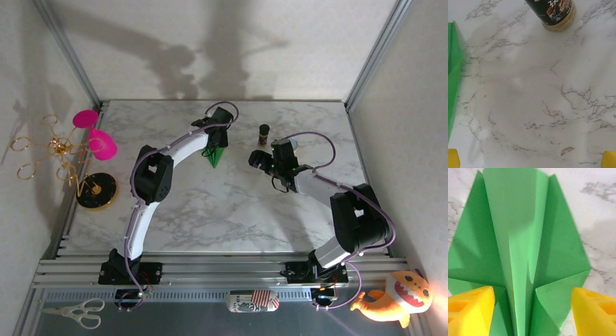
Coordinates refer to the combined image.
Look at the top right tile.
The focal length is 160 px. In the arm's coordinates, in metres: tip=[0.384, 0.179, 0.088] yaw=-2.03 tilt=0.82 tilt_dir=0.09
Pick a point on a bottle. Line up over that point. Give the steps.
Bottle: pixel (552, 10)
Going straight down, the gripper lands at: (568, 149)
Offset right in the picture: about 0.004 m
Offset up in the picture: about 0.125 m
Picture right, in the arm's axes = (cos(yaw), sin(yaw)) = (cos(-2.03), sin(-2.03)) = (-0.443, -0.896)
Picture up, in the arm's axes = (-sin(yaw), cos(yaw)) = (0.896, -0.443)
Move = offset right * picture right + offset up * picture up = 0.004 * (-0.443, -0.896) + 0.125 * (0.896, -0.443) = (0.110, -0.059) m
Target = tip + move = (0.384, 0.179) + (0.110, -0.059) = (0.494, 0.120) m
Length of the move = sqrt(0.110^2 + (-0.059)^2) = 0.125 m
Already lined up (within 0.02 m)? 0.125 >= 0.02, so no
